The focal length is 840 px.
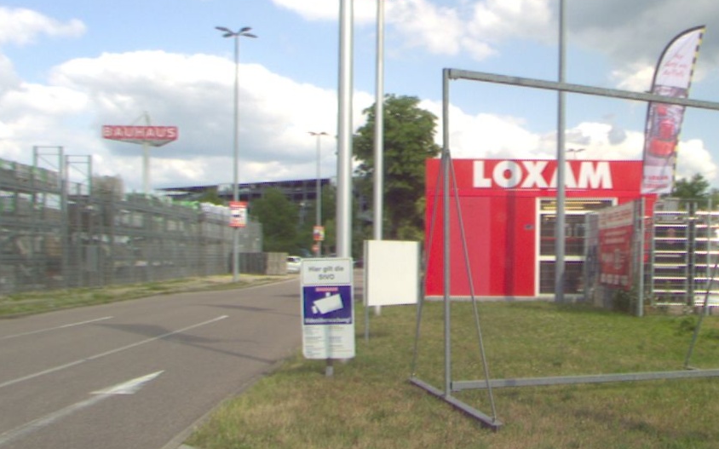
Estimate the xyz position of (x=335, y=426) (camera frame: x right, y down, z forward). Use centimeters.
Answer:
(-19, 157, 670)

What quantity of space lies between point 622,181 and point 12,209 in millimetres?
20005

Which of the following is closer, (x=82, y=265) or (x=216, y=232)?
(x=82, y=265)

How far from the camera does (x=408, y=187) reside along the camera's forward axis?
95.7 ft

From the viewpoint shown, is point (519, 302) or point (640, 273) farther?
point (519, 302)

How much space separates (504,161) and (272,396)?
48.0 feet

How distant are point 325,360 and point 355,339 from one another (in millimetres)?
983

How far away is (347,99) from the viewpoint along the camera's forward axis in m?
10.5

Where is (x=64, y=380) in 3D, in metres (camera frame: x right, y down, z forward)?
(-3.40, 1.75, 9.94)

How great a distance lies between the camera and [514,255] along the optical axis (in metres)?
21.6

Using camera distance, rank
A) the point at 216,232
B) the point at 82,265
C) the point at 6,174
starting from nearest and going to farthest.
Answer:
the point at 6,174 → the point at 82,265 → the point at 216,232

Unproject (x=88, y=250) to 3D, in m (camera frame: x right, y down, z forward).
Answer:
(-11.02, 1.08, 35.38)

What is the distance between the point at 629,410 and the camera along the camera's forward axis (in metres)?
7.37

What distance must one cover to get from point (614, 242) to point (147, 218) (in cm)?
2961

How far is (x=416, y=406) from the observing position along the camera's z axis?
24.5ft

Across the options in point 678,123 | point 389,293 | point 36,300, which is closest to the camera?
point 389,293

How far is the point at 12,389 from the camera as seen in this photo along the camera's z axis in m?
9.25

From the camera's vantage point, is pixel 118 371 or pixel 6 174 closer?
pixel 118 371

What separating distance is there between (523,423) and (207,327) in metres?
11.3

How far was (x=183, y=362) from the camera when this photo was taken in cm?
1152

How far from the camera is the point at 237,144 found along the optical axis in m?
43.5

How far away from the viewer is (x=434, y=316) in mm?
17159

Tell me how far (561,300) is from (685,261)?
4310mm
